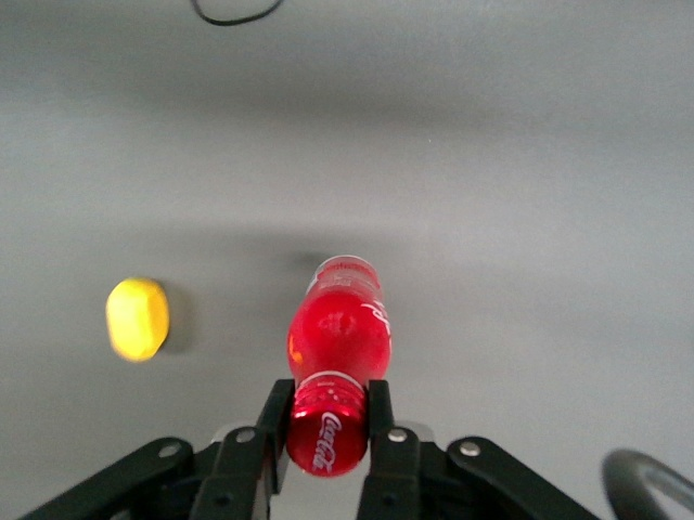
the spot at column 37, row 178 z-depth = 41.2 centimeters
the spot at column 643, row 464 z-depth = 45.8 centimeters
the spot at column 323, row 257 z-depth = 41.9 centimeters
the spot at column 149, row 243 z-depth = 42.3 centimeters
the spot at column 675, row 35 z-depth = 36.6 centimeters
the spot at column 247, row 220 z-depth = 41.4 centimeters
